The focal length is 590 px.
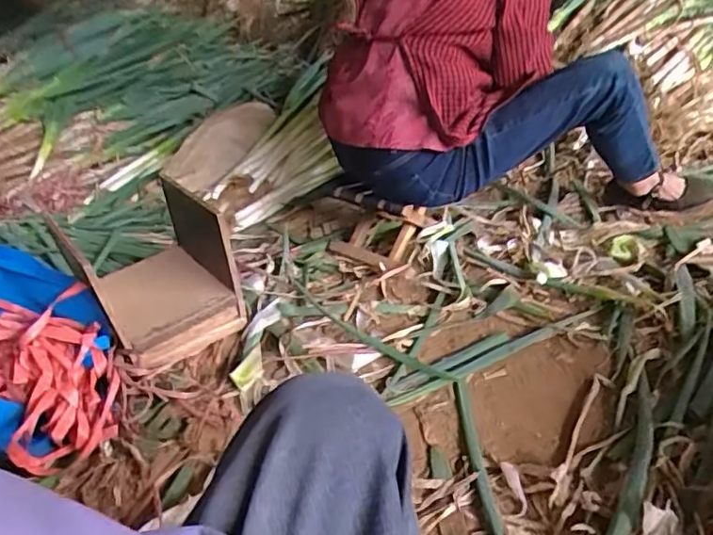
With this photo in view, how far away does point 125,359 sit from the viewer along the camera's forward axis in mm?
1030

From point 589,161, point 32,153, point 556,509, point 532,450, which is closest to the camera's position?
point 556,509

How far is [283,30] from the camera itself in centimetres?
274.4

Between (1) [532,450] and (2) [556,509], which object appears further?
(1) [532,450]

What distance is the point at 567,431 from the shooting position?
35.16 inches

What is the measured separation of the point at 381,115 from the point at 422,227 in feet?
1.01

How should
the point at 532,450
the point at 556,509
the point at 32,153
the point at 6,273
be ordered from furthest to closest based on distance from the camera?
the point at 32,153
the point at 6,273
the point at 532,450
the point at 556,509

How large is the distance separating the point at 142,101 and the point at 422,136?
1294 millimetres

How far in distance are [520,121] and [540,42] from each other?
208 mm

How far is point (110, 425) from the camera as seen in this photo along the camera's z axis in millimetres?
961

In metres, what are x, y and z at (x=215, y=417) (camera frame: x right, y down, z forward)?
(-0.243, 0.258, 1.009)

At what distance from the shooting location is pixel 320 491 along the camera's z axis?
357 millimetres

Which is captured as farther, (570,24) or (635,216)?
(570,24)

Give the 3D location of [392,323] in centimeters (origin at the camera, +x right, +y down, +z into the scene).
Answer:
(7.1, 11.2, 117.3)

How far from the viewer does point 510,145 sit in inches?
44.43

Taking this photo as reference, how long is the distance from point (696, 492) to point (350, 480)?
623mm

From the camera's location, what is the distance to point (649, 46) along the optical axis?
5.758ft

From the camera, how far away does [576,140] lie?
1682 millimetres

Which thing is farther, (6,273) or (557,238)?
(557,238)

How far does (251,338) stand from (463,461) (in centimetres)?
47.3

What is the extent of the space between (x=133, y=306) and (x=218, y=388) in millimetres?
239

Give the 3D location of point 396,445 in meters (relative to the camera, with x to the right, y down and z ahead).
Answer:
(0.026, 0.117, 0.388)

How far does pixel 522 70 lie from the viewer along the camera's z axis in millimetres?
1156
